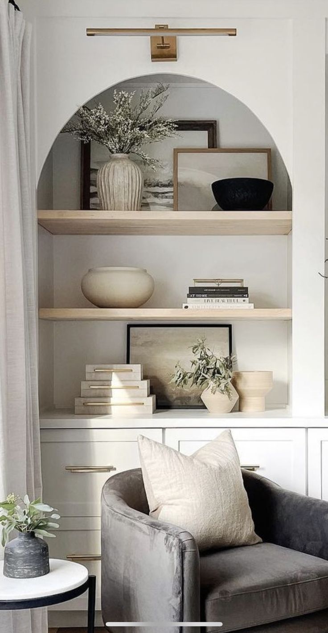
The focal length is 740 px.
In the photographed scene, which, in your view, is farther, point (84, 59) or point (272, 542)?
point (84, 59)

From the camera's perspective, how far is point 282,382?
12.0 ft

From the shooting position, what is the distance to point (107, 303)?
3.35 metres

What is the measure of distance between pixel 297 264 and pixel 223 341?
636 millimetres

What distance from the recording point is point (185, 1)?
3.21m

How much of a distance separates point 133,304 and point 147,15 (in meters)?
1.26

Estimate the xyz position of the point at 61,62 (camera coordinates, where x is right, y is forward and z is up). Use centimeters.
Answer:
(-44, 322, 110)

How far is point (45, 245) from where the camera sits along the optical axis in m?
3.49

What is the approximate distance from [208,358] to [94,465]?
682 mm

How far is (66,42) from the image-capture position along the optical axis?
322 cm

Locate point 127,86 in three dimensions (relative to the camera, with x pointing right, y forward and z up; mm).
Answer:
(-182, 3729, 1153)

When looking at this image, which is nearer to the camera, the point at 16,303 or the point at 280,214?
the point at 16,303

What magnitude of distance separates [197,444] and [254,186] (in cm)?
116

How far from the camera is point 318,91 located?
3207 mm

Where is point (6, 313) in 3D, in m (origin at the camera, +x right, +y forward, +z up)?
(-0.56, 2.65, 0.01)

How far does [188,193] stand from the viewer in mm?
3611

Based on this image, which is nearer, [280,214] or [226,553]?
[226,553]

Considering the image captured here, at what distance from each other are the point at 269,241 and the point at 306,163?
1.86ft

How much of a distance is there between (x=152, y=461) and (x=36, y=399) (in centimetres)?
60

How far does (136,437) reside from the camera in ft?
10.3

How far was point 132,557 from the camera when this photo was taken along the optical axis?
2369mm
